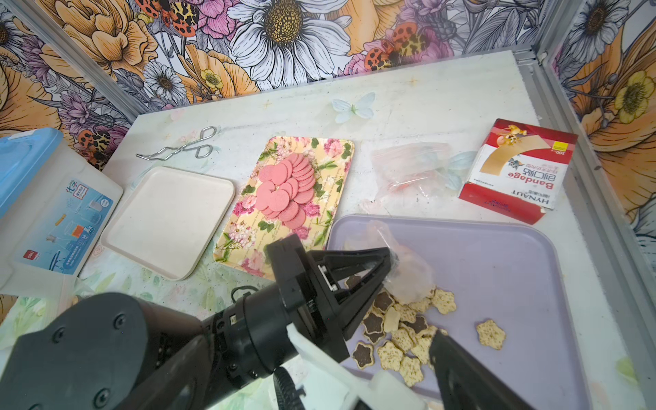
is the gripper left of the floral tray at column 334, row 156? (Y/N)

Y

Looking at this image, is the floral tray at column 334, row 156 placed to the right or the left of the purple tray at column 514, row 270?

Left

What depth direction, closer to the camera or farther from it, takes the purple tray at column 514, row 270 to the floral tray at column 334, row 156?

Farther

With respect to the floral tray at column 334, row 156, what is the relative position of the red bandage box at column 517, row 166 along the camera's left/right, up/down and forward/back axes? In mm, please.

Right: 261 millimetres; down: 45 millimetres; back: 141 millimetres

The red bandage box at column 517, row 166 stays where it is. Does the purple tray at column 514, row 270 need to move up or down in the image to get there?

Up

